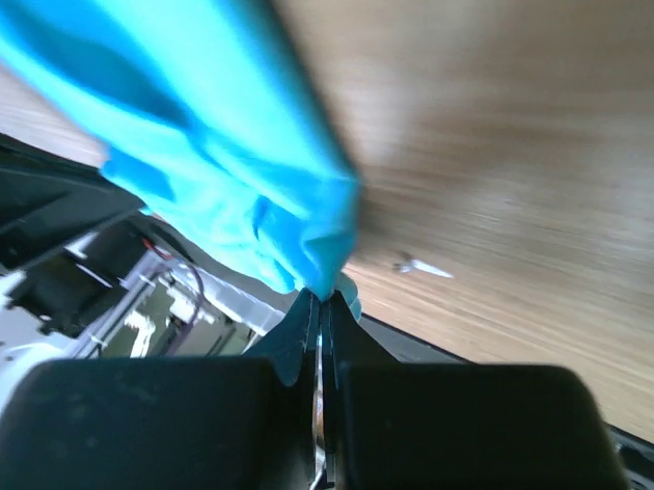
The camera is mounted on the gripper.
Q1. More than 5 inches between the camera and the point at column 346, row 19?
A1. no

Q2. How far is the point at column 8, row 160 from where the picture was taken?
A2. 8.0 inches

Q3. Give me the depth of the point at column 643, row 307.
A3. 3.6 inches

Q4. Measured from the camera, is the point at column 542, row 253 farther than the point at column 257, row 151?
A4. no

Q5. Is the point at column 424, row 135 at less than 7 inches from the camera?
A5. yes

